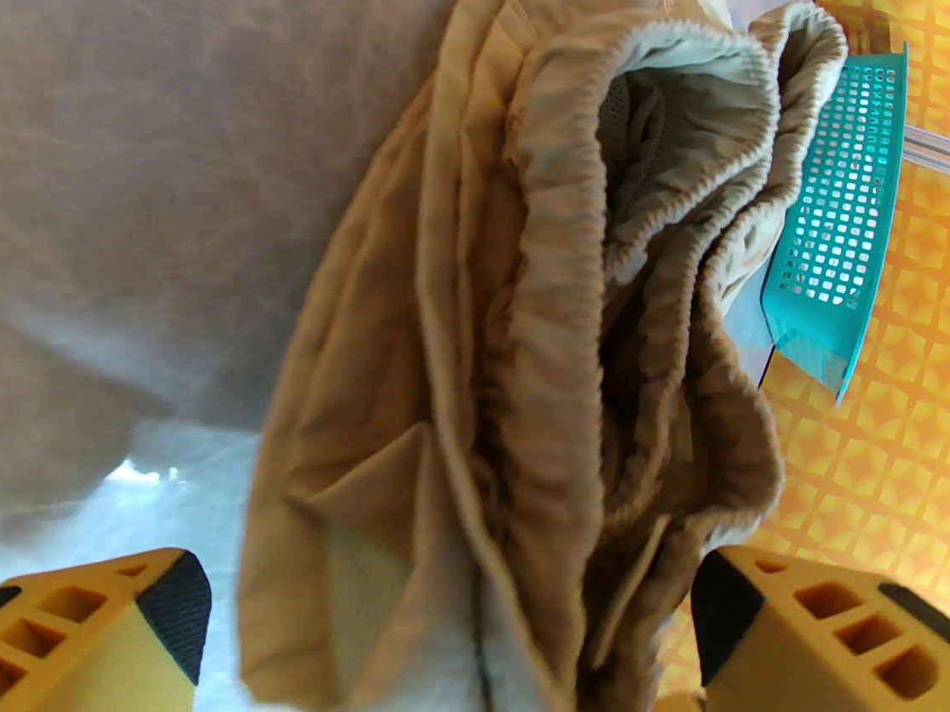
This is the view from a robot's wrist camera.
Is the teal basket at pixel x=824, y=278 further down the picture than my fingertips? No.
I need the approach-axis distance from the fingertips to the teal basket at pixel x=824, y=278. 27.3 cm.
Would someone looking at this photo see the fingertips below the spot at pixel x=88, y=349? Yes.
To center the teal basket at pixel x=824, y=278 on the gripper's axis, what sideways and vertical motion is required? 34.0 cm right, 8.0 cm down.
